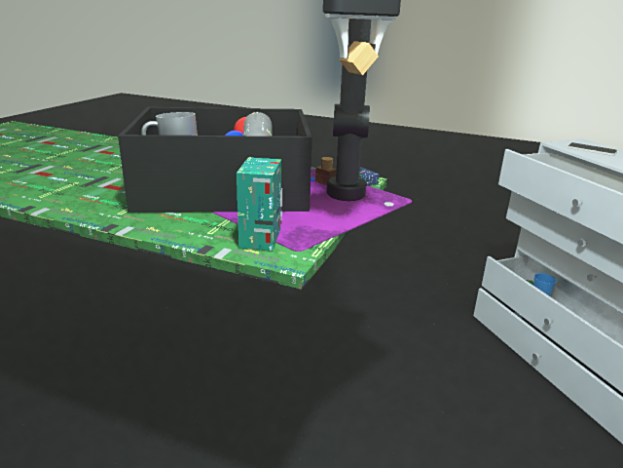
> How much distance lies between the box near (259,203) and the block near (324,175), point to point?
A: 0.6 m
B: 0.4 m
B
> Pick the farther one: point (258,331) or the box near (259,203).
A: point (258,331)
B: the box near (259,203)
A
> Check: the block near (324,175) nearer than 0.9 m to camera?
A: No
B: Yes
A
> is the camera less than 0.57 m away from point (286,208)
A: Yes
B: No
B
> Point (238,187) or point (216,328): which one is farther away from the camera?
A: point (216,328)
B: point (238,187)
A
> I need to know which is nearer the camera, point (4,332) or point (273,228).
A: point (4,332)
B: point (273,228)
B
